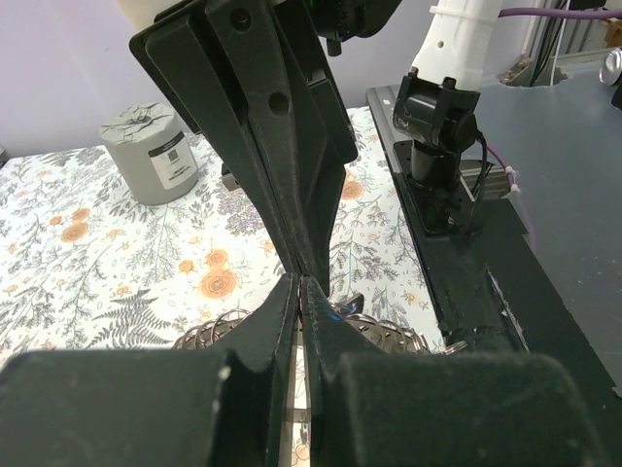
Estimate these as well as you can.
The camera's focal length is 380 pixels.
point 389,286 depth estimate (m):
0.42
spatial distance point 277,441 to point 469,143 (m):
0.45
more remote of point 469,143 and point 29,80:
point 29,80
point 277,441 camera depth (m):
0.06
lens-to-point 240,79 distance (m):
0.15
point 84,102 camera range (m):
0.71
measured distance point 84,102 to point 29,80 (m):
0.09
